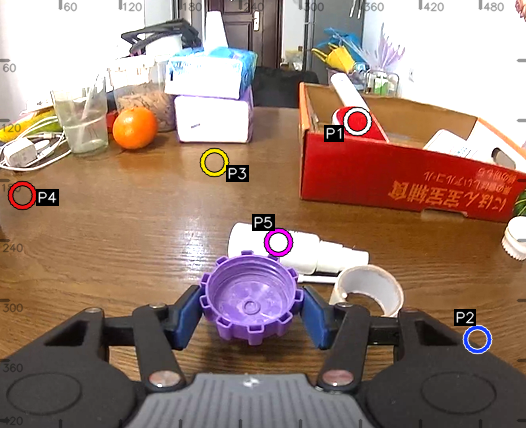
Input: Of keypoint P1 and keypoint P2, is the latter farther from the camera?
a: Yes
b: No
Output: b
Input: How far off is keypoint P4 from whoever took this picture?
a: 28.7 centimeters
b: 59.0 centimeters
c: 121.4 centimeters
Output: a
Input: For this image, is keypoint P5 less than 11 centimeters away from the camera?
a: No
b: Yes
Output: a
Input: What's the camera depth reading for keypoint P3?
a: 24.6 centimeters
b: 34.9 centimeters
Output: b
